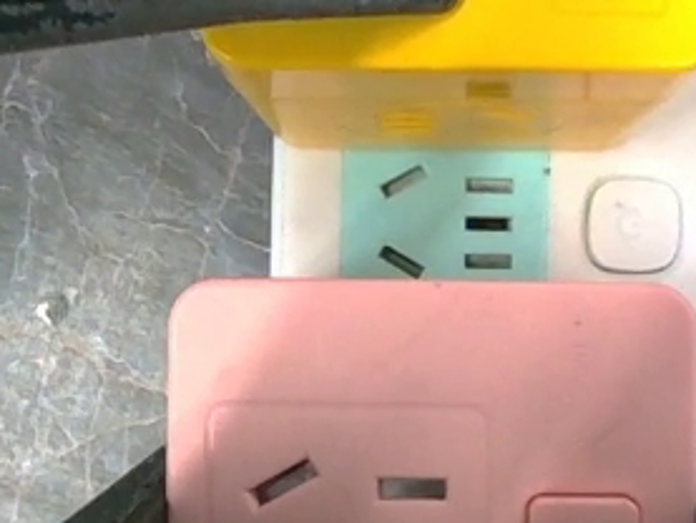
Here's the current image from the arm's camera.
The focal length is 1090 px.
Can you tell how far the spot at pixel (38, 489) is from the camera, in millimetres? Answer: 212 millimetres
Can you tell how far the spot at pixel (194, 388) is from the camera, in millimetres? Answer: 121 millimetres
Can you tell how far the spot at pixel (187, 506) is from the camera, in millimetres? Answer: 120 millimetres
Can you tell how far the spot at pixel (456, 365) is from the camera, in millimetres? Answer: 118 millimetres
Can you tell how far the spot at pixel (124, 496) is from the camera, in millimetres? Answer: 120 millimetres
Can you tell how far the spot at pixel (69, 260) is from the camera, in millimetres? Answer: 214 millimetres
